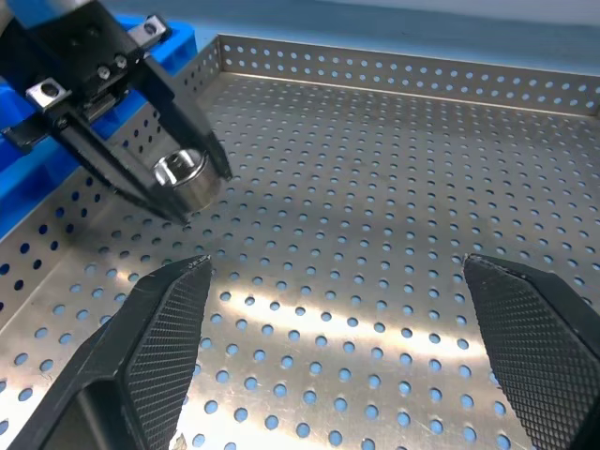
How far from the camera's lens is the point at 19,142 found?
0.582ft

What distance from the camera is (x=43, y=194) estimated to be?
0.744 feet

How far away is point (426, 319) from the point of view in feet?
0.74

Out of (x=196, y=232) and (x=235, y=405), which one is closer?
(x=235, y=405)

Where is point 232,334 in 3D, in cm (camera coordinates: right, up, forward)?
(-3.4, -6.4, 21.4)

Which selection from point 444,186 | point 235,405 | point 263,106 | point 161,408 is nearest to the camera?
point 161,408

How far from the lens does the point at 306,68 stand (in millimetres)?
423

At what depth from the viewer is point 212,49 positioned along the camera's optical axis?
413 mm

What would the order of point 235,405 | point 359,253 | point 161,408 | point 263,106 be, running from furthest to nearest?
point 263,106 → point 359,253 → point 235,405 → point 161,408

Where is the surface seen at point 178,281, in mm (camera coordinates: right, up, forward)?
(-24, -12, 80)

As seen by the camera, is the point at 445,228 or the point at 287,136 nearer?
the point at 445,228

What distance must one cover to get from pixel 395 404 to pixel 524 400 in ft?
0.43

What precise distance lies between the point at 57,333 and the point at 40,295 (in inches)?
1.27

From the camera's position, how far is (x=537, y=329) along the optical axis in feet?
0.23

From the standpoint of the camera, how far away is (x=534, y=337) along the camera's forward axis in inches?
2.84

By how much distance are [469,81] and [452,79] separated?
1.8 cm

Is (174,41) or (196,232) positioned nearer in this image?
(196,232)

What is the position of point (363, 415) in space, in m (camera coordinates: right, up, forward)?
(0.037, -0.098, 0.188)

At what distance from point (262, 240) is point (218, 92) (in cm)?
22.5

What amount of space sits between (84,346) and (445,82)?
0.43 metres

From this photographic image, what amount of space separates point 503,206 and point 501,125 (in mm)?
129

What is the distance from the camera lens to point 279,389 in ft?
0.64

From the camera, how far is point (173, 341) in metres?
0.07
